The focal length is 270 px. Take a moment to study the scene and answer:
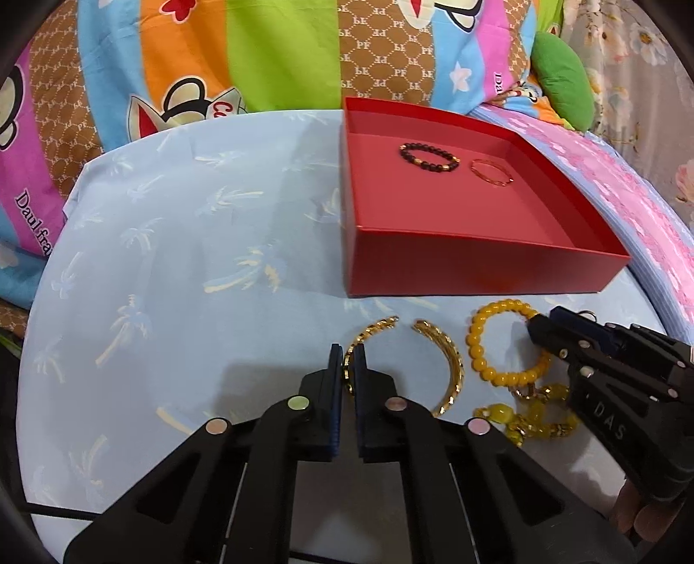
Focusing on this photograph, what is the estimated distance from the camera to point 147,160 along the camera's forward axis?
23.2cm

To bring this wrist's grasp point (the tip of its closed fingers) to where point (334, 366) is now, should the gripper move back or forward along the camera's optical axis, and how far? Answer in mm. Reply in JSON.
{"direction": "back", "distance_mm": 28}

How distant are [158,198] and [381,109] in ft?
0.857

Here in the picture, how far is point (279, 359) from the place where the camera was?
0.125 metres

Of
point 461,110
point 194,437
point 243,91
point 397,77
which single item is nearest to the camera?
point 194,437

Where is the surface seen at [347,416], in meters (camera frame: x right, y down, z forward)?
(0.000, 0.061, 0.111)

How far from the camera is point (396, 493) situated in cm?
8.8

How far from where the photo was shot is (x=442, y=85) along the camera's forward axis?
0.305 meters

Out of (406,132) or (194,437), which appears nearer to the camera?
(194,437)

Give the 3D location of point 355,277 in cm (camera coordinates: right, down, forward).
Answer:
(0.4, -0.2, 13.3)

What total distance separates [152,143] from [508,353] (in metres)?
0.412

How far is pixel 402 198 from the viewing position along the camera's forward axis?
8.21 inches

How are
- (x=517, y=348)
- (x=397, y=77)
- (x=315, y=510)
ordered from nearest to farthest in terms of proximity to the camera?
1. (x=315, y=510)
2. (x=517, y=348)
3. (x=397, y=77)

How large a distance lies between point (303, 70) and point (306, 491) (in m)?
0.395

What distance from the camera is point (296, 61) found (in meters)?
0.243

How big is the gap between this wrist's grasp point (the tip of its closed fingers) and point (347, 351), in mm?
3

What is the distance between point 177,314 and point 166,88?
30.8 centimetres

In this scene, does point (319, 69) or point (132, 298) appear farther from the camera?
point (319, 69)

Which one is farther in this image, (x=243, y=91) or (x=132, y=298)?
(x=243, y=91)

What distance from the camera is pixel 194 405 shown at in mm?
105

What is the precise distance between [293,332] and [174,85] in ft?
1.139

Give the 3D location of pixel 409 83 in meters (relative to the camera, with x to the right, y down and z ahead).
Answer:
(0.087, -0.278, 0.291)

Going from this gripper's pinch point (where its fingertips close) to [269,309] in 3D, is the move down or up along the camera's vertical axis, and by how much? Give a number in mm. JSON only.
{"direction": "up", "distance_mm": 20}

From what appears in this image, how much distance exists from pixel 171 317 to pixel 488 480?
16.5 centimetres

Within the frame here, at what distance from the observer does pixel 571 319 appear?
110mm

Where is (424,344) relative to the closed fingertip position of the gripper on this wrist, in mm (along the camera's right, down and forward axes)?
(41, -2, 4)

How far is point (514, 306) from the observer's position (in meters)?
0.147
